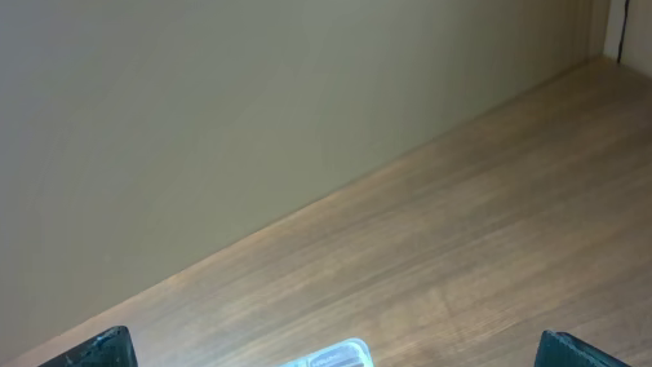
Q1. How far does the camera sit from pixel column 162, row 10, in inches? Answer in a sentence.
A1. In camera coordinates, pixel column 162, row 10 has a depth of 21.3 inches.

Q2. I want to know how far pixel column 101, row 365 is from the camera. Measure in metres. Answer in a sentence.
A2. Pixel column 101, row 365 sits 0.082 metres from the camera.

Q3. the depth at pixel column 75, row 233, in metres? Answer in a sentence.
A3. The camera sees pixel column 75, row 233 at a depth of 0.727 metres.

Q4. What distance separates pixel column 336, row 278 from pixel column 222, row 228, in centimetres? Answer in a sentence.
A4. Going straight from pixel column 336, row 278 to pixel column 222, row 228 covers 25.9 centimetres.

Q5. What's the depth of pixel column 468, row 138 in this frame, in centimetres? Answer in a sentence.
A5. The distance between the lens and pixel column 468, row 138 is 76.6 centimetres.

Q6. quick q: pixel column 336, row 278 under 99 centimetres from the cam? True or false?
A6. true

